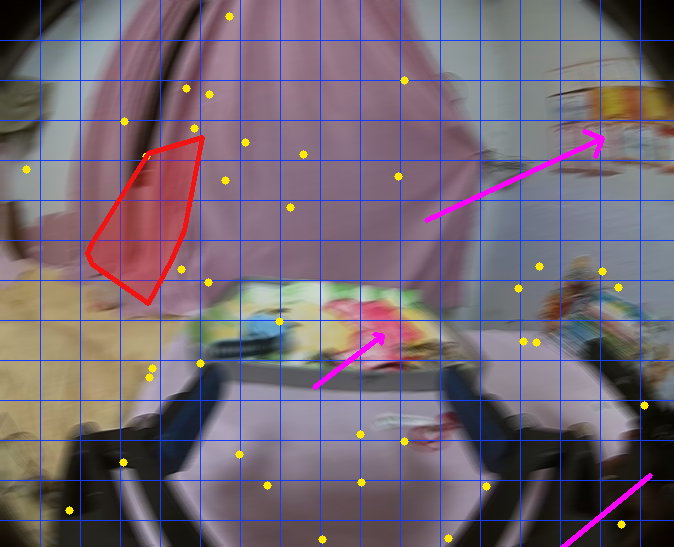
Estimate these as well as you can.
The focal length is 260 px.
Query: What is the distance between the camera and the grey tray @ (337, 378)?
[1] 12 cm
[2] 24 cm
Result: 2
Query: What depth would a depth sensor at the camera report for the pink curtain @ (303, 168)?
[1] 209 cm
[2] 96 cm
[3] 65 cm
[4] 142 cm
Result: 2
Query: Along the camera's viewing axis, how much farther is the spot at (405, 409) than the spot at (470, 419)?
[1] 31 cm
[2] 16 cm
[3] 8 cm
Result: 2
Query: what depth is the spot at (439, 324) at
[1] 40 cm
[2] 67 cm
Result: 1
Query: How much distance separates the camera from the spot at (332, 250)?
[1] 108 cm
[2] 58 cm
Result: 1
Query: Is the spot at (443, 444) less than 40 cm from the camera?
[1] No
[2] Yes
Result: 2
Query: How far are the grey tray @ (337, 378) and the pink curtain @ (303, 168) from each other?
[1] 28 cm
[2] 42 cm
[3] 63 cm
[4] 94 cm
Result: 4
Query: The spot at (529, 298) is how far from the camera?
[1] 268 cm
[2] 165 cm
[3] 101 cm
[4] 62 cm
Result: 3
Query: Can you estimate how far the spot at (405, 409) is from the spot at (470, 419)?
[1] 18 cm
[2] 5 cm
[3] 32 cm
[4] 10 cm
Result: 1
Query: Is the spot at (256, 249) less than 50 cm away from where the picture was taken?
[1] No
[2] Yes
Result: 1
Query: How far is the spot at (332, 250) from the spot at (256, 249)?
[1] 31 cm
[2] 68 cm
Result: 1
